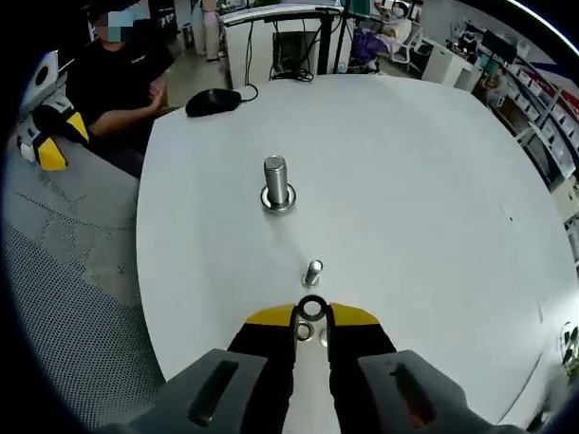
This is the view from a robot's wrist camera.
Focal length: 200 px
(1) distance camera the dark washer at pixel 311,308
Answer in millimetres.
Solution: ~171 mm.
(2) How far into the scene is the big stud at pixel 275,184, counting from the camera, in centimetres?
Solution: ~17.9 cm.
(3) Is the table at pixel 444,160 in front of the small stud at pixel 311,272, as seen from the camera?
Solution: No.
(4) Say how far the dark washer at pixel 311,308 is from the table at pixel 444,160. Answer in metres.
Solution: ~0.321 m.
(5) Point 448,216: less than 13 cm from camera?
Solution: No.
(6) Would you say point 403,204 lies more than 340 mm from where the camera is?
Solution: No.
